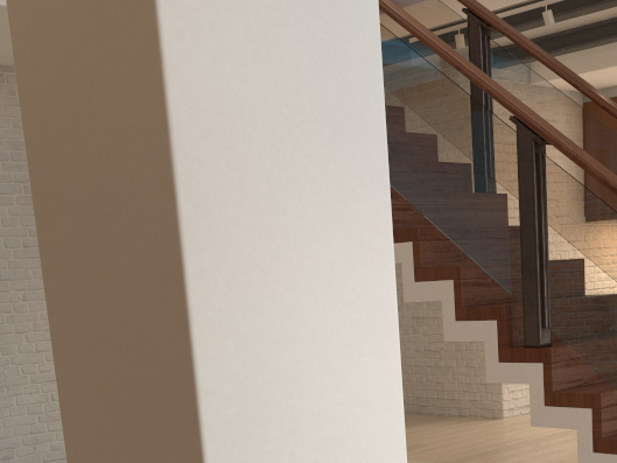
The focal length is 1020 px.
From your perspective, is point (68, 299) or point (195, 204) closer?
point (195, 204)

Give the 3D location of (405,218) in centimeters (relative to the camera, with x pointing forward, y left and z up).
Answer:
(525, -49, 6)

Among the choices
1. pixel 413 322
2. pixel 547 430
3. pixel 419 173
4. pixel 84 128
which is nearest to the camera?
pixel 84 128

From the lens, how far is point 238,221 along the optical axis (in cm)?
164

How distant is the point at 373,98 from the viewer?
1.86m

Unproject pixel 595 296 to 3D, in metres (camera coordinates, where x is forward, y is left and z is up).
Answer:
(4.24, -1.20, -0.25)

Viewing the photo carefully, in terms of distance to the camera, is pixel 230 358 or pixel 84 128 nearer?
pixel 230 358

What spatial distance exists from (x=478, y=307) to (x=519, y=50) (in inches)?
176

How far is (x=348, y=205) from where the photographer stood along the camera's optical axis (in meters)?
1.80

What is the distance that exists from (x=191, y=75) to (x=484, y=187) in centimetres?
323

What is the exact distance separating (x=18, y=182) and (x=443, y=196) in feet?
12.8

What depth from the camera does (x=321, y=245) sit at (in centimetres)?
175

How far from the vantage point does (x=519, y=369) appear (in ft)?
14.7

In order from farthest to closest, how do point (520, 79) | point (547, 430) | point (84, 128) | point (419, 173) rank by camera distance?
point (547, 430)
point (520, 79)
point (419, 173)
point (84, 128)

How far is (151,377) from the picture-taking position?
1.65 m

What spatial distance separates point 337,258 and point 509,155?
2.97 meters

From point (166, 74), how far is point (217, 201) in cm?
19

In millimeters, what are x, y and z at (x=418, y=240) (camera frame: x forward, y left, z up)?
(4950, -520, -41)

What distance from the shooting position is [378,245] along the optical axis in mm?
1836

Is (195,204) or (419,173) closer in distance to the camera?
(195,204)

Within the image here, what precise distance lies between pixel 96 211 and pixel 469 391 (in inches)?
297

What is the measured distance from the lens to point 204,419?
5.14ft

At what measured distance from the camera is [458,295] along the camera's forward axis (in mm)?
4753
